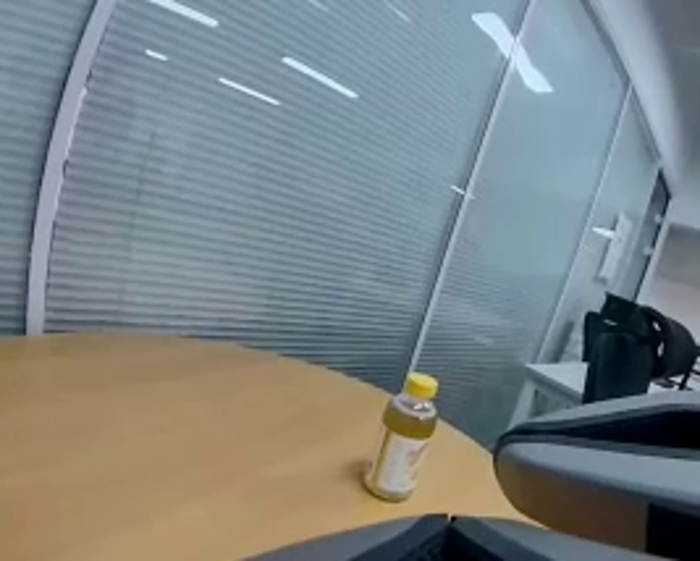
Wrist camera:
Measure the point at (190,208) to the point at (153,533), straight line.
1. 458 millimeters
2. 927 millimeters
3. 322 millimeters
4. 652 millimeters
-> 4.
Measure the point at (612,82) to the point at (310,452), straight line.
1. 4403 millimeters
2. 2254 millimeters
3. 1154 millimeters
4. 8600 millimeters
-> 2.
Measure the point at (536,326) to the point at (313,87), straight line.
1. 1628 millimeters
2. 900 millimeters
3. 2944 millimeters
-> 1.
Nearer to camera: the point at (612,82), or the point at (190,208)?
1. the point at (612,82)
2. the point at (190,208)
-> 2.
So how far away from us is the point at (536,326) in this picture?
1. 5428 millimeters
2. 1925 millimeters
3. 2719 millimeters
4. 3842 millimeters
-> 2.
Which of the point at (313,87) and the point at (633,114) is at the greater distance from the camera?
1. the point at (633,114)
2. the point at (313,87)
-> 1.
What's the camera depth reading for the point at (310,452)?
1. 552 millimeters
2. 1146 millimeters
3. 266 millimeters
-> 1.
